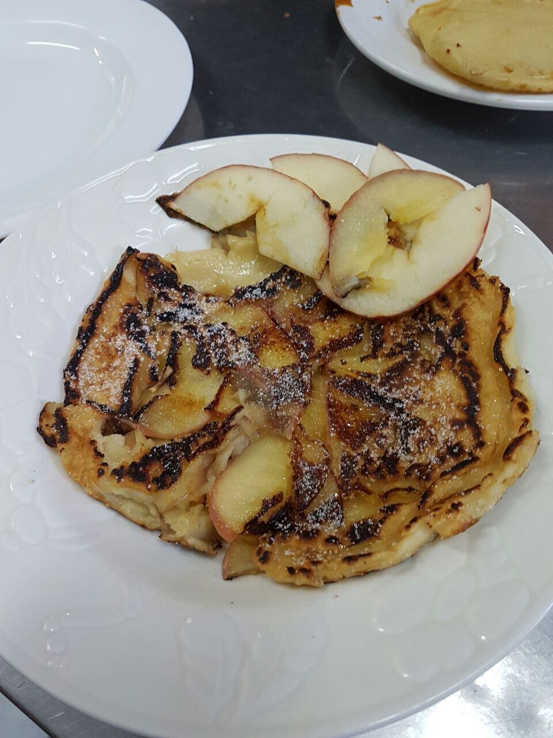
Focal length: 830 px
the apple slice with red skin near x=421, y=258 tip-to-tip length: 7.0 centimeters
dist the apple slice with red skin near x=421, y=258 to the golden brown pancake near x=304, y=387: 7.2 centimeters
the golden brown pancake near x=304, y=387 end-to-end length: 18.2 centimeters
depth at the apple slice with red skin near x=421, y=258: 32.8 centimeters
